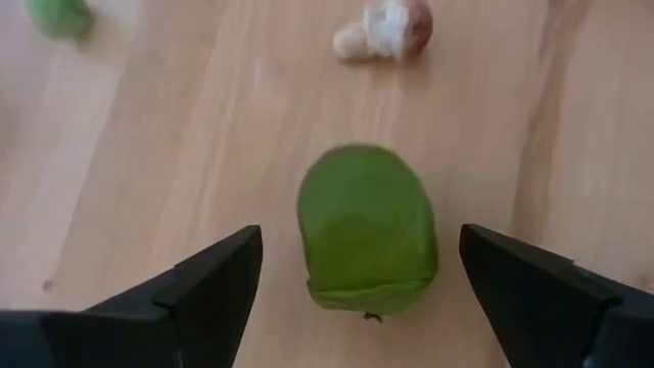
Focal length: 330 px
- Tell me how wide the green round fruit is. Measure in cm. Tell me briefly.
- About 3.7 centimeters across.
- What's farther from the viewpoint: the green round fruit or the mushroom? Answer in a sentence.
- The mushroom is the farther one.
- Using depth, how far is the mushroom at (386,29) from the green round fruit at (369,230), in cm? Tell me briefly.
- 7.5 centimeters or so.
